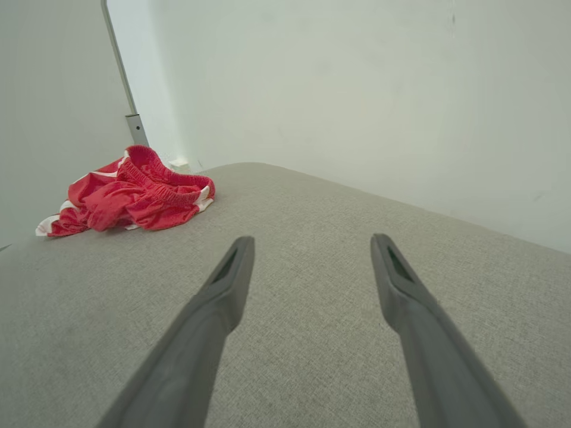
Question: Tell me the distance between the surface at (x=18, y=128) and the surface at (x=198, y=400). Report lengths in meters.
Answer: Estimated: 1.143 meters.

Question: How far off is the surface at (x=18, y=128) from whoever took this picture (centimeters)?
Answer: About 89.9 centimeters from the camera.

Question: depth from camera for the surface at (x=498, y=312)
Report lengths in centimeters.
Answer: Roughly 20.1 centimeters from the viewpoint.

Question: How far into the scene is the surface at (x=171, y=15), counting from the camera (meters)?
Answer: I'd say 0.942 meters.

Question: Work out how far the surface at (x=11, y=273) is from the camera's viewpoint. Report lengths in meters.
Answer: That's 0.357 meters.

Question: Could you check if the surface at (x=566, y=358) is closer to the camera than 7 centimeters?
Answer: No

